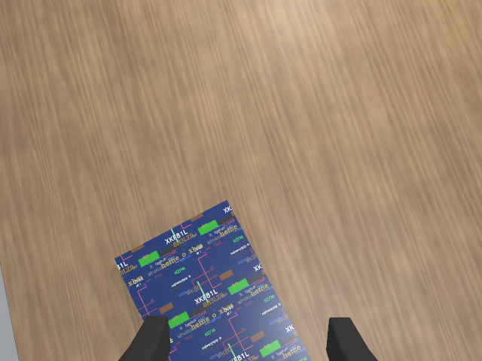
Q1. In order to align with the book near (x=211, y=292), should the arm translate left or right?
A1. To center on the book near (x=211, y=292), the arm must translate left.

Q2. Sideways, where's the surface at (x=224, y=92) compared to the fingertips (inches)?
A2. Seen from the wrist camera, the surface at (x=224, y=92) is offset from the fingertips by 1.4 in to the left.

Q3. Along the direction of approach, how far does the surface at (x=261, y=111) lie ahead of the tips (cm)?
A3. Moving straight along its axis, the tool tip reaches the level of the surface at (x=261, y=111) after 35.0 cm.

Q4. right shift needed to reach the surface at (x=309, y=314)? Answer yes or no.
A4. Yes

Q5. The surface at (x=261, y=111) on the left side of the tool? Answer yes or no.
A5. No

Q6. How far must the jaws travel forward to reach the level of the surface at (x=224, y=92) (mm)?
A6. The approach-axis offset between the TCP and the surface at (x=224, y=92) is 359 mm.

